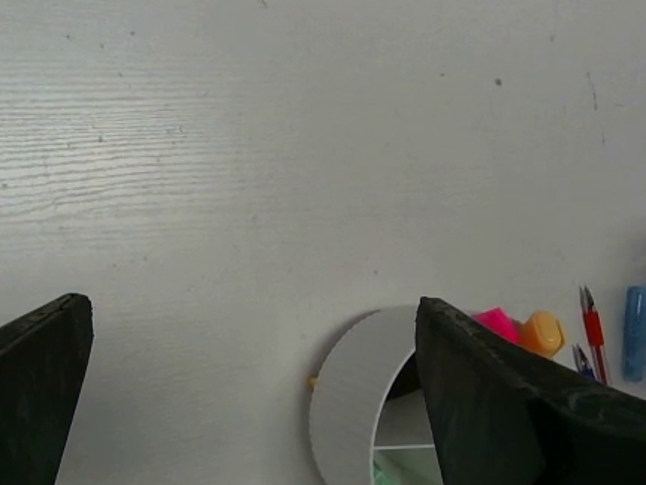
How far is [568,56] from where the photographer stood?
0.516 m

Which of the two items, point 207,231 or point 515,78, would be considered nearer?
point 207,231

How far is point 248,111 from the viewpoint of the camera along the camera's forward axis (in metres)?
0.375

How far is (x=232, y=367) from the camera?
0.370 meters

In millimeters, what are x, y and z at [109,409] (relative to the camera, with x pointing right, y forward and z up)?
(-125, 333, -98)

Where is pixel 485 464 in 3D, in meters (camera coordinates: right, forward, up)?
(0.028, 0.103, -0.038)

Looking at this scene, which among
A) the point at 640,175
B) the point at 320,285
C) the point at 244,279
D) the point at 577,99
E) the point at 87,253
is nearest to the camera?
the point at 87,253

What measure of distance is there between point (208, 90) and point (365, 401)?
208 mm

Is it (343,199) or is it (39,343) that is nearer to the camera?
(39,343)

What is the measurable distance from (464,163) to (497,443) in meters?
0.383

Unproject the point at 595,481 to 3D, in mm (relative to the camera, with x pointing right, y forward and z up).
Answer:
(31, 69, -27)

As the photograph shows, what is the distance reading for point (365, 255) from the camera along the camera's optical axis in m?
0.418

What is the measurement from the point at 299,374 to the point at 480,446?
0.296 m

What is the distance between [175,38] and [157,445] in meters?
0.247

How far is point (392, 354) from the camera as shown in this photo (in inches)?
12.93

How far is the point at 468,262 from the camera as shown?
0.462 metres

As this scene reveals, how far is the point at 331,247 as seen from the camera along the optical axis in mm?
404

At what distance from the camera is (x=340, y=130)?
0.408 m

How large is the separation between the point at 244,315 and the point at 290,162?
105 millimetres

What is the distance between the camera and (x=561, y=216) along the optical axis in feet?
1.677

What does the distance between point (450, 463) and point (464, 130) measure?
372 mm

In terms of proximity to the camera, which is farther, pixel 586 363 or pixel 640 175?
pixel 640 175

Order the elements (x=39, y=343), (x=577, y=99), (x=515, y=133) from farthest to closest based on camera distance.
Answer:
(x=577, y=99)
(x=515, y=133)
(x=39, y=343)
